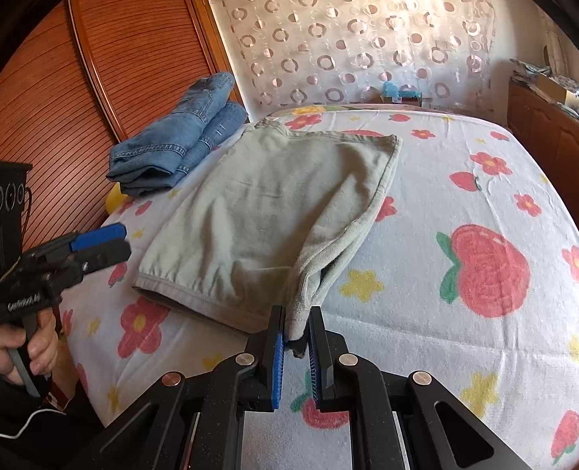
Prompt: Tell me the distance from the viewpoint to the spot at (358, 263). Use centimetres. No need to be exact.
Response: 16 centimetres or so.

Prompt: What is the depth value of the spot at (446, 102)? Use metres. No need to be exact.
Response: Roughly 1.53 metres from the viewpoint.

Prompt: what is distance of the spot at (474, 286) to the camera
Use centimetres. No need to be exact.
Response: About 12 centimetres.

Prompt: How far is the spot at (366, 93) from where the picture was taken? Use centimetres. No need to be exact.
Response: It's about 179 centimetres away.

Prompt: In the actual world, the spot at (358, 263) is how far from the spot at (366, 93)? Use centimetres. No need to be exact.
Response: I'd say 210 centimetres.

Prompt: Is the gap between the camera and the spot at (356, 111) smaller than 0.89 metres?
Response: yes

